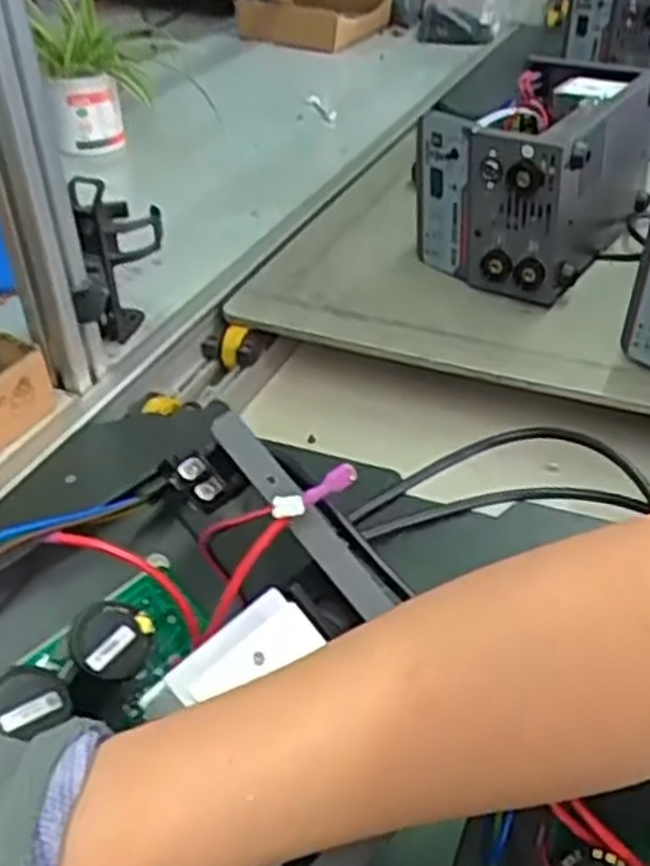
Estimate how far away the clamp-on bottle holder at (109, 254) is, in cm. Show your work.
Edge pixels: (99, 178), (111, 342)
Actual span ≈ 14.2 cm
Span in the image = √((111 − 99)² + (342 − 178)²) = 164 px
Focal length ≈ 890 px
Depth = focal length × actual span / span in the image = 890 × 14.2 / 164 = 77.1 cm
